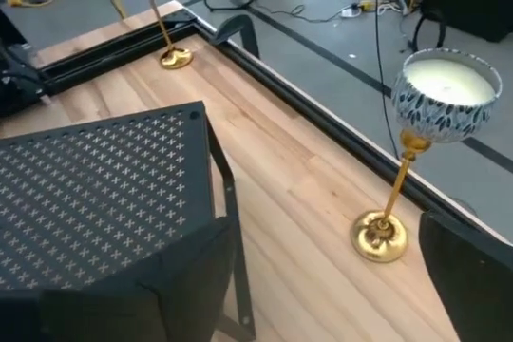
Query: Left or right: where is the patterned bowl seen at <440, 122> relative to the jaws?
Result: right
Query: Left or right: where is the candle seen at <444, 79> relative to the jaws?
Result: right
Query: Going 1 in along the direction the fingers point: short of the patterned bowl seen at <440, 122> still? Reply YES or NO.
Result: YES
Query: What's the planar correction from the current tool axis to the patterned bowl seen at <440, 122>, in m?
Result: right: 0.070 m, up: 0.021 m
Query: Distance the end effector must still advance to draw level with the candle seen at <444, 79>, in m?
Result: 0.101 m
